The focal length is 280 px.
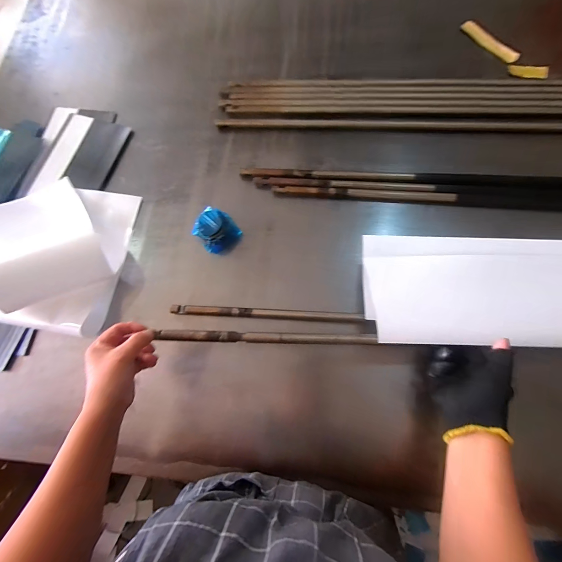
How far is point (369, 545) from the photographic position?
0.244 metres

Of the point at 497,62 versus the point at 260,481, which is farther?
the point at 497,62

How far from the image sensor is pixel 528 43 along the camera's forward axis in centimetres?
58.4

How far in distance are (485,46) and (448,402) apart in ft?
2.318

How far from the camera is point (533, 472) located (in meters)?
0.446

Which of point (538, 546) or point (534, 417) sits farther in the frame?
point (538, 546)

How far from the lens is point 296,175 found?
1.819ft

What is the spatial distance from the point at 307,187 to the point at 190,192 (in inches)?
9.72

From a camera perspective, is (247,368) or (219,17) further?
(219,17)

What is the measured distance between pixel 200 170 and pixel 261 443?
1.787ft

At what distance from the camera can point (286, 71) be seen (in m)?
0.633

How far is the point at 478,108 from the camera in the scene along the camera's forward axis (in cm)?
57.5

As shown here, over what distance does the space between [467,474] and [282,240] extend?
42.5 cm

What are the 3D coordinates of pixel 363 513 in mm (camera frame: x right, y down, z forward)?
(111, 313, 381)

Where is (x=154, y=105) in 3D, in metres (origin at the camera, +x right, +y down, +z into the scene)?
(-0.279, -0.390, 0.626)

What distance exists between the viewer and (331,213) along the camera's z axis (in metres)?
0.541

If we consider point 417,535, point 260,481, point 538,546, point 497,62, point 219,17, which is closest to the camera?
point 260,481

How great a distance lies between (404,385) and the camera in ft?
1.669

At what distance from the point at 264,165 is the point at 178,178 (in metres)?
0.187

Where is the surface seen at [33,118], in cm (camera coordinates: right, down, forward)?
(-58.8, -38.7, 67.1)

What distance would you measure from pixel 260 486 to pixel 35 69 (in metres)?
1.060

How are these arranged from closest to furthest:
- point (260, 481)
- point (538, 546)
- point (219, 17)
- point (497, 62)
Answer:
point (260, 481) → point (497, 62) → point (219, 17) → point (538, 546)

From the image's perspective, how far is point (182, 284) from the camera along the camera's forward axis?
1.873 feet
